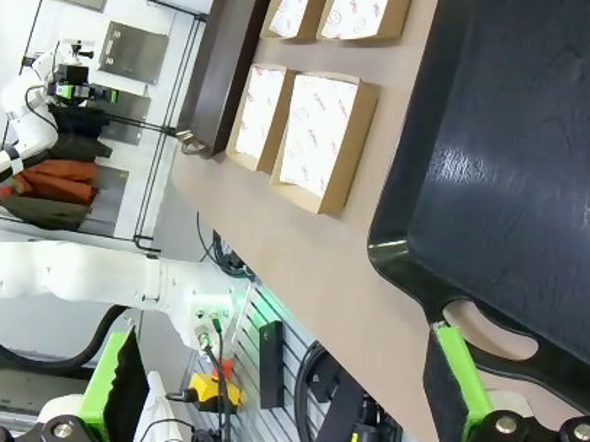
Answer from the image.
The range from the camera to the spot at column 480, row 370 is 32.0 cm.
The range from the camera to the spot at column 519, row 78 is 35.5 cm.
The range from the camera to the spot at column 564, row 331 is 29.5 cm.
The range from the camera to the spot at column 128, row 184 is 428.0 cm.
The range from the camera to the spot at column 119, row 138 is 411.4 cm.
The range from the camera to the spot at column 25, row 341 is 415.4 cm.
